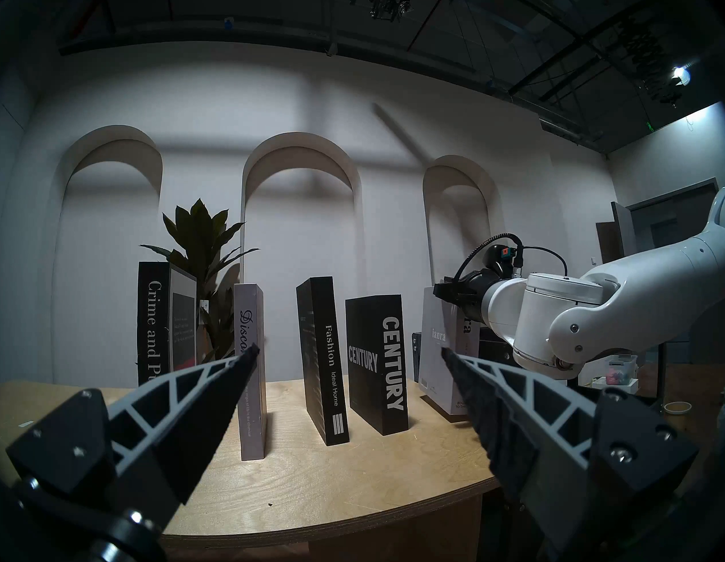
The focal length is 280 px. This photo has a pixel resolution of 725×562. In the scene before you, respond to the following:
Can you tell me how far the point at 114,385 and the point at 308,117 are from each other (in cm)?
216.6

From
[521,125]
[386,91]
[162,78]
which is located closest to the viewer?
[162,78]

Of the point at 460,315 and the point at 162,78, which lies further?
the point at 162,78

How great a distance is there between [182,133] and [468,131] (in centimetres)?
225.7

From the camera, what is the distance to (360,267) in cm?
194.9

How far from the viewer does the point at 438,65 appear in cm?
235.5

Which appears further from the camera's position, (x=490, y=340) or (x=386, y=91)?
(x=386, y=91)

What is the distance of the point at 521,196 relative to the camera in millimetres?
2420

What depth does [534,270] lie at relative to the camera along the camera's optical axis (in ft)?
7.663

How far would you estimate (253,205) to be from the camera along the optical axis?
6.104ft

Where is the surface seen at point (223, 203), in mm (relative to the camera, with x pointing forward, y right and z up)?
(1613, -846, 474)

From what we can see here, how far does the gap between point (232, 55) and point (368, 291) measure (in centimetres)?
199.7

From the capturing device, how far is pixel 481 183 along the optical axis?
2451mm

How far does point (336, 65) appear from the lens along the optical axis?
2009 mm

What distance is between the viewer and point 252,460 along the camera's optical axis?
342 mm

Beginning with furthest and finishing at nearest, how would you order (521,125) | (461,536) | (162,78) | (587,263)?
(587,263) > (521,125) > (162,78) > (461,536)

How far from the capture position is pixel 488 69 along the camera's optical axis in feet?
12.149

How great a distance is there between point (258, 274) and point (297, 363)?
650 millimetres

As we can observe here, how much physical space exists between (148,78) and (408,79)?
2027 mm

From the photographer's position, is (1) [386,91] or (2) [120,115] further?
(1) [386,91]

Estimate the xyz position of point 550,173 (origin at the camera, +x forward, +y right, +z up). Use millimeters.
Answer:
(2625, 1933, 1101)

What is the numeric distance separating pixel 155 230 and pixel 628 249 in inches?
185.55

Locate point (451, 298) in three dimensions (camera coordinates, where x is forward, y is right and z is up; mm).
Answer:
(423, 137, -26)
